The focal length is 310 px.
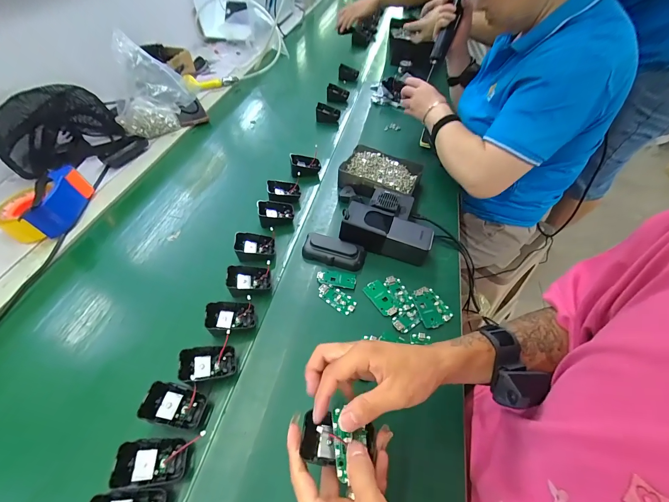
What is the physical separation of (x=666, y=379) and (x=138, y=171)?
856mm

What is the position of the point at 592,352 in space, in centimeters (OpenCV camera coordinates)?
(21.5, 8.5, 25.6)

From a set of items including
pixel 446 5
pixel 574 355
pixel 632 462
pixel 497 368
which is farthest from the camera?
pixel 446 5

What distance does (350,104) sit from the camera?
0.96 meters

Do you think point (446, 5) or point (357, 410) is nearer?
point (357, 410)

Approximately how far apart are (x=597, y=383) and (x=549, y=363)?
0.423 ft

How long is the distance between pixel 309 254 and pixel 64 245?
452mm

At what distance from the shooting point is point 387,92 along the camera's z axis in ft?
3.09

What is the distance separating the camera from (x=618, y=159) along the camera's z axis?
1.05 meters

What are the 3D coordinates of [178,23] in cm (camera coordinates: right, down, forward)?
(-60.0, -87.6, 118.0)

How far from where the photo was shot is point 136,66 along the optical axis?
710 mm

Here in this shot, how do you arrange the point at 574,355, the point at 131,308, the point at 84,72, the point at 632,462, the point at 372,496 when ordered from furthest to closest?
the point at 84,72
the point at 131,308
the point at 574,355
the point at 372,496
the point at 632,462

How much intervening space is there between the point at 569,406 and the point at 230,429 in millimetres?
351

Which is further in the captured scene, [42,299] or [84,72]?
[84,72]

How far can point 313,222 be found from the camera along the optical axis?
23.38 inches

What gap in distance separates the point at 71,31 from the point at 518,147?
152.1 centimetres

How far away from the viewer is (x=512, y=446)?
0.33 metres

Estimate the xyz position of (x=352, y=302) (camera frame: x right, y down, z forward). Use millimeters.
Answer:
(29, 83, 488)

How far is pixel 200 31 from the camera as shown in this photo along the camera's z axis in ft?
3.98

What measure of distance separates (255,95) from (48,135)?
635mm

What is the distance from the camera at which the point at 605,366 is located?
237 mm

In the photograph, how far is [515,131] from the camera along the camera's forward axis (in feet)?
1.75

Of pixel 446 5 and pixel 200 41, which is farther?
pixel 200 41
